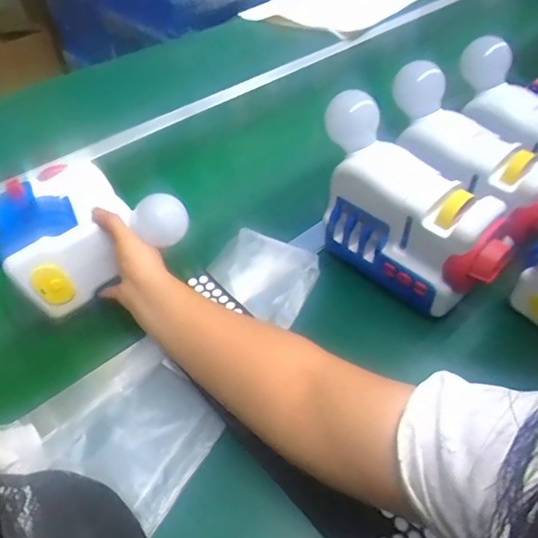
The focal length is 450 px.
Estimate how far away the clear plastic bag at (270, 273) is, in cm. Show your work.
Endpoints: (221, 250), (307, 297)
Physical size ≈ 12.1 cm
Size in pixels = sqrt((307 - 221)^2 + (297 - 250)^2) = 98 px
Depth = focal length * physical size / size in pixels = 450 * 12.1 / 98 = 55.6 cm
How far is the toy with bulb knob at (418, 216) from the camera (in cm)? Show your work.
Endpoints: (324, 115), (507, 263)
Physical size ≈ 26.1 cm
Size in pixels = sqrt((507 - 324)^2 + (263 - 115)^2) = 235 px
Depth = focal length * physical size / size in pixels = 450 * 26.1 / 235 = 50.0 cm
